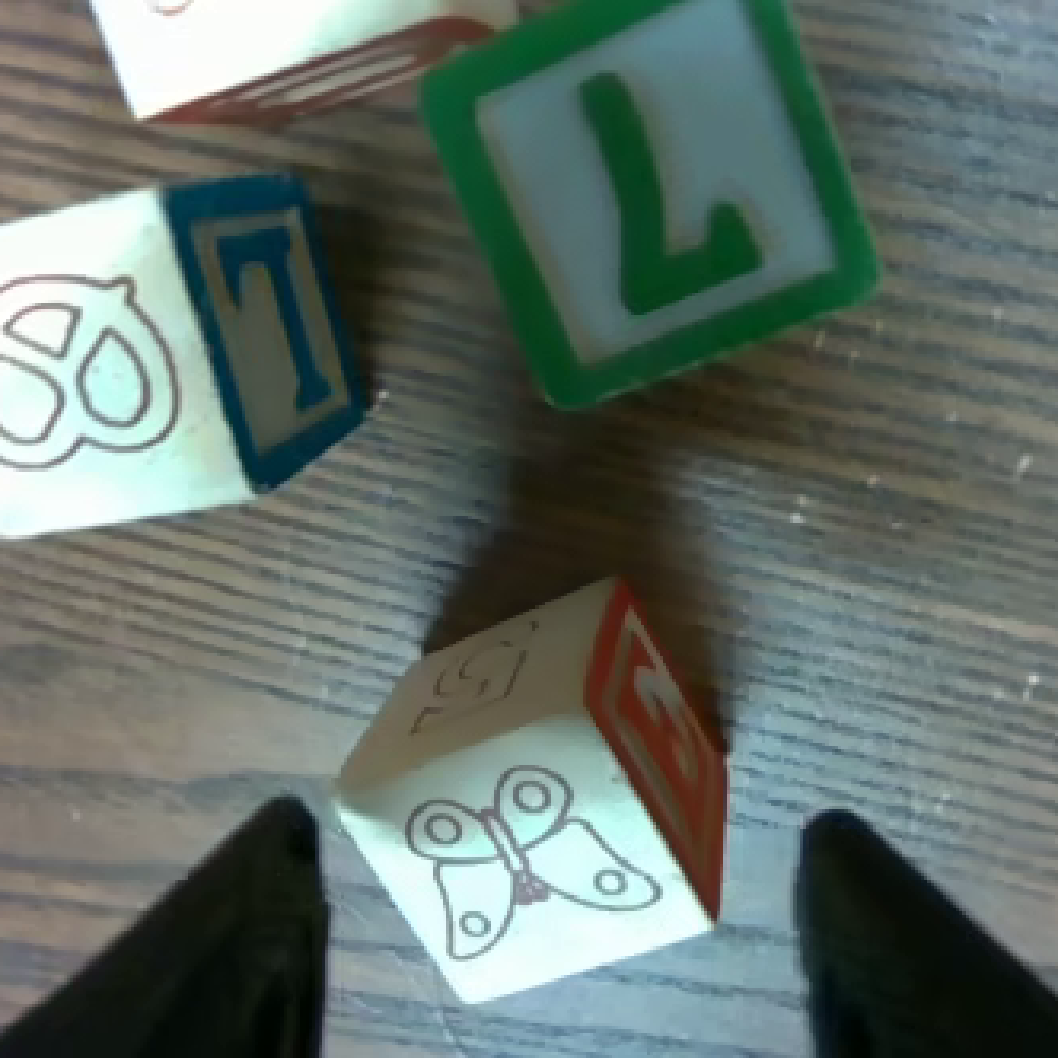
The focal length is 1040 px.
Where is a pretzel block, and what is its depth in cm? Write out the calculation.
Pixel: (84, 374)
Edge pixels: (92, 202), (171, 514)
Apparent span = √((171 − 92)² + (514 − 202)²) = 322 px
Actual span ≈ 2.9 cm
Depth = focal length × actual span ÷ apparent span = 1040 × 2.9 ÷ 322 = 9.4 cm
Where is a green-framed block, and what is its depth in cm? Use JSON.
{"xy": [645, 170], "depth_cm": 8.0}
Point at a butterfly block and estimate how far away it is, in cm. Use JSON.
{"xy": [530, 820], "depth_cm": 10.0}
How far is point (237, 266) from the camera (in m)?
0.098
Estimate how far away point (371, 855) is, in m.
0.105
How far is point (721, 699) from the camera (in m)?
0.127
